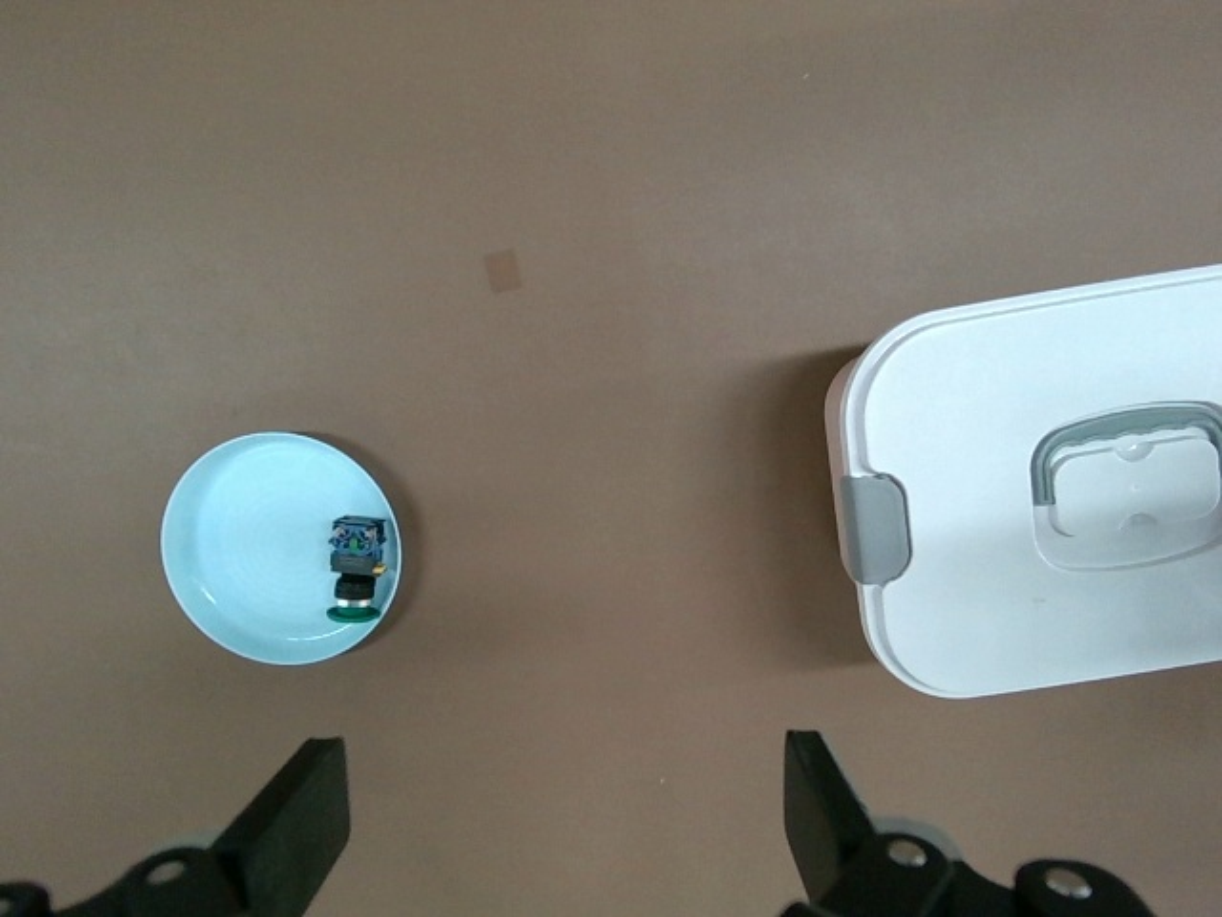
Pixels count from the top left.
### Width across the blue plate, please.
(A) 18.3 cm
(B) 39.5 cm
(A)

